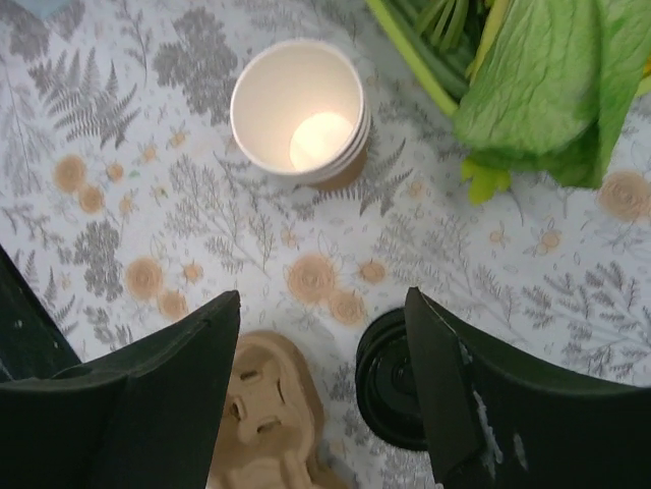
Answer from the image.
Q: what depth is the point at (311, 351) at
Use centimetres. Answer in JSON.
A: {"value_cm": 35.6}
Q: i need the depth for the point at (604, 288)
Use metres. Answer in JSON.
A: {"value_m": 0.312}
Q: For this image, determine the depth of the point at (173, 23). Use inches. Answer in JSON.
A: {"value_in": 16.3}
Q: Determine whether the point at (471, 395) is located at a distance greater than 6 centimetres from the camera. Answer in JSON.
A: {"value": true}
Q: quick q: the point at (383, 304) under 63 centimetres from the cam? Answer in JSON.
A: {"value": true}
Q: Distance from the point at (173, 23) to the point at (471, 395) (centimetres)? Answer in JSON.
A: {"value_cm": 46.4}
